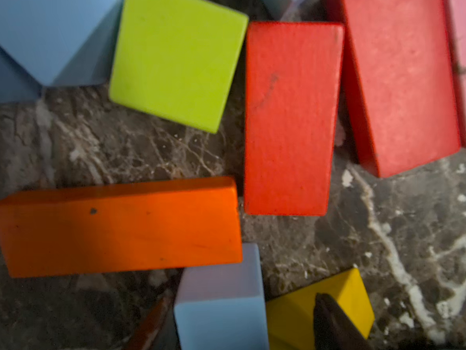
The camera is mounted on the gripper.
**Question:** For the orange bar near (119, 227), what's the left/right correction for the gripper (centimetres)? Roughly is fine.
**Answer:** 4 left

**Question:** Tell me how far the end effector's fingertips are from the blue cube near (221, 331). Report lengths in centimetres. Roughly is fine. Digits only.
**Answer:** 1

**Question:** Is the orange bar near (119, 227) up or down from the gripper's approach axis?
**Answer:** up

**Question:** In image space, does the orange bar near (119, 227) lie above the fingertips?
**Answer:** yes

